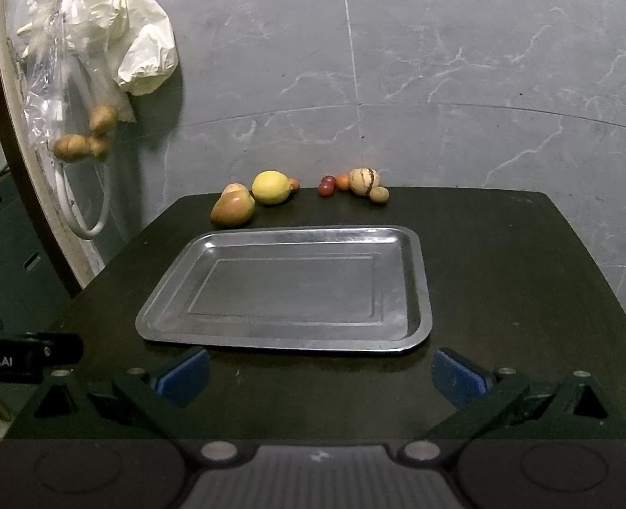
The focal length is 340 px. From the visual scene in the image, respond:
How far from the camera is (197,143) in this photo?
600mm

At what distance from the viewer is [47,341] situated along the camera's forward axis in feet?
0.459

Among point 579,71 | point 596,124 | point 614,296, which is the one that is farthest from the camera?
point 596,124

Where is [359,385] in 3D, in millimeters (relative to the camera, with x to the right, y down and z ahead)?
(36, 101, 255)

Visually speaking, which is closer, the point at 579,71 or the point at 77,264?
the point at 579,71

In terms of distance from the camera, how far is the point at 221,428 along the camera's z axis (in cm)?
23.3

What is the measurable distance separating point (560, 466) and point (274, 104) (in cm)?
57.8

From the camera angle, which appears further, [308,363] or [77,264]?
[77,264]

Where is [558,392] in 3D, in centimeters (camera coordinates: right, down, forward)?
(6.3, 3.5, 6.7)

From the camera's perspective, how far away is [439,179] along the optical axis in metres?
0.539

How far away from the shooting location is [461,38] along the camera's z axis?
0.406 m

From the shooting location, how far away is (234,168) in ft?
2.011

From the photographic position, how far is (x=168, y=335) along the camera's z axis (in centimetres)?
31.0

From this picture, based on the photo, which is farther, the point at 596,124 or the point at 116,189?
the point at 116,189

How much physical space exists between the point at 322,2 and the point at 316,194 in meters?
0.318

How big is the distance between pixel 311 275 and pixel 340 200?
19.4 cm

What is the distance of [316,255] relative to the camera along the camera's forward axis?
414 millimetres

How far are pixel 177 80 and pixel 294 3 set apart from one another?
0.814ft

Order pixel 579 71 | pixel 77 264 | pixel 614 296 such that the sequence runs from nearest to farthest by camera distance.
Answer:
1. pixel 614 296
2. pixel 579 71
3. pixel 77 264

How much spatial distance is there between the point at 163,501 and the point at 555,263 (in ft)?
1.410

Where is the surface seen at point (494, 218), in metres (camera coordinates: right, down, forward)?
(0.255, -0.053, 0.439)

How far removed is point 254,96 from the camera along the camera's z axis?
1.740ft

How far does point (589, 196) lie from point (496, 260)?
1.070 ft
